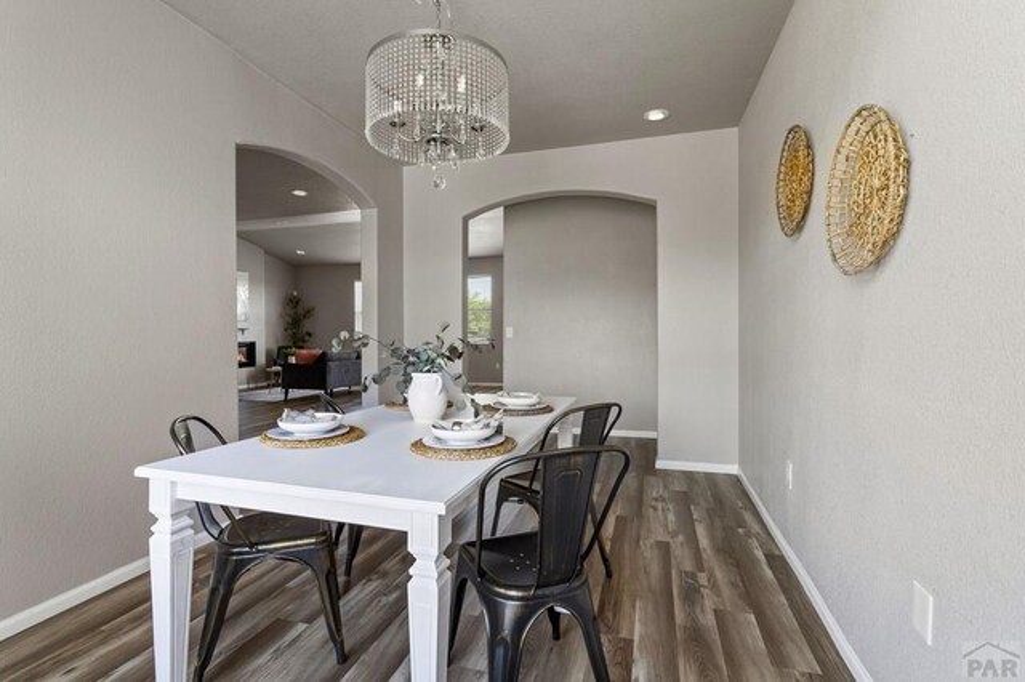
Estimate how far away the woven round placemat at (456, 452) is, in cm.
157.9
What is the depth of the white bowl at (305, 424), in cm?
178.7
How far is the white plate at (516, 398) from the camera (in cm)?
249.4
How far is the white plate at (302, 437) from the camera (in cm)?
177.6
